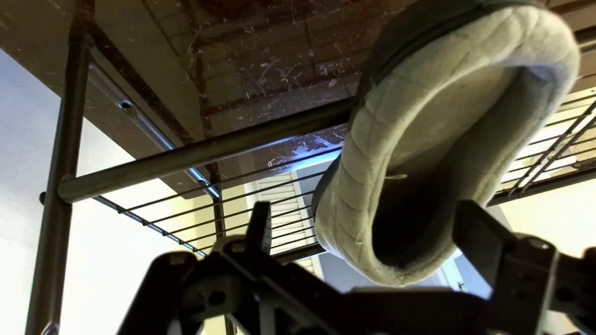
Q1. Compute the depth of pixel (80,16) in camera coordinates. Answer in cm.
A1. Approximately 26.4 cm.

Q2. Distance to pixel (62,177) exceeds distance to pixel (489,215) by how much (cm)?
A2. Roughly 8.0 cm farther from the camera.

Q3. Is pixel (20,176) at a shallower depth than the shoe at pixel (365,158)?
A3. Nope

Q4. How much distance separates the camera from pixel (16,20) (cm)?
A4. Approximately 25.6 cm.

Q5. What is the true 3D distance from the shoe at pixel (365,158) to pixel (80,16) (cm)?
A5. Approximately 25.3 cm.

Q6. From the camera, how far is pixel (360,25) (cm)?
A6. Its depth is about 32.7 cm.

